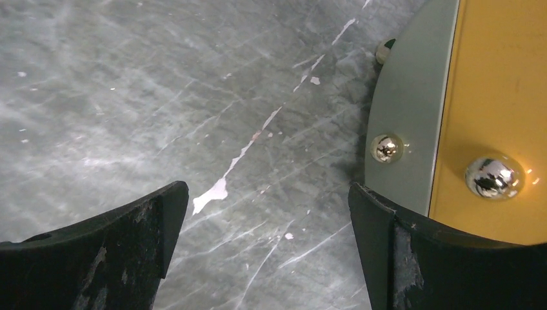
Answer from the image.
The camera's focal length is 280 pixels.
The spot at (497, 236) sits 0.138 m from the camera.
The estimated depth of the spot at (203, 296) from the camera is 0.248 m.
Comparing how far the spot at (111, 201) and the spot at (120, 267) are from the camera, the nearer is the spot at (120, 267).
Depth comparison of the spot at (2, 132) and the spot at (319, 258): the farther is the spot at (319, 258).
